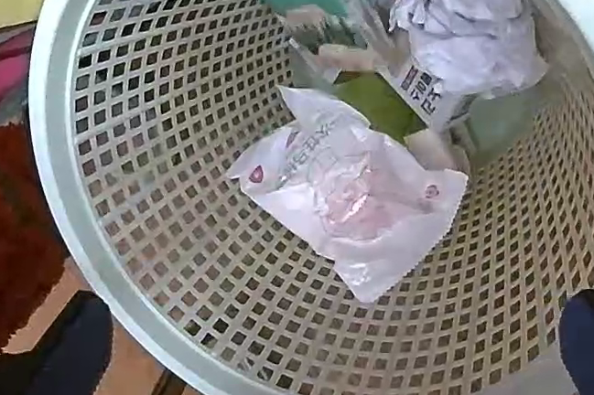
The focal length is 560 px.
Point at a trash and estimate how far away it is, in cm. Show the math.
Location: (348, 189)
Endpoints: (259, 141), (430, 250)
Apparent size = sqrt((430 - 259)^2 + (250 - 141)^2) = 203 px
Real size ≈ 11.5 cm
Depth = focal length * real size / apparent size = 560 * 11.5 / 203 = 31.7 cm
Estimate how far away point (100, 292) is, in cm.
24.6
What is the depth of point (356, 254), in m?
0.300
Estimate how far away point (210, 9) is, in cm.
27.9
